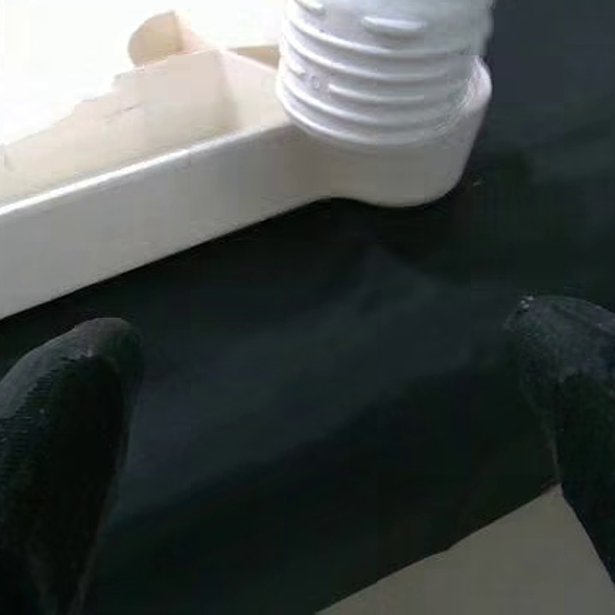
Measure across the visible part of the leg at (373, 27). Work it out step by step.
Real size ≈ 5.4 cm
Endpoints: (283, 24), (488, 33)
Size in pixels = √((488 − 283)² + (33 − 24)²) = 205 px
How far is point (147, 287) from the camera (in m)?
0.19
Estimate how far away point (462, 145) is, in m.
0.19
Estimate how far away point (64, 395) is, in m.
0.07
